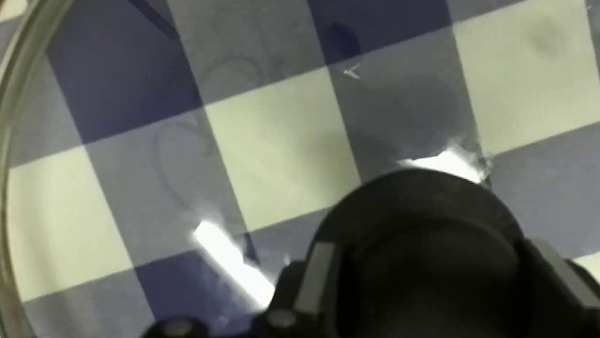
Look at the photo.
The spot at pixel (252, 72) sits 20.3 cm from the camera.
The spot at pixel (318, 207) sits 21.2 cm from the camera.
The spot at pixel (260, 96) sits 20.4 cm from the camera.
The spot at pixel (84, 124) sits 20.6 cm from the camera.
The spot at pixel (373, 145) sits 20.7 cm from the camera.
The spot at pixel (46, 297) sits 21.9 cm from the camera.
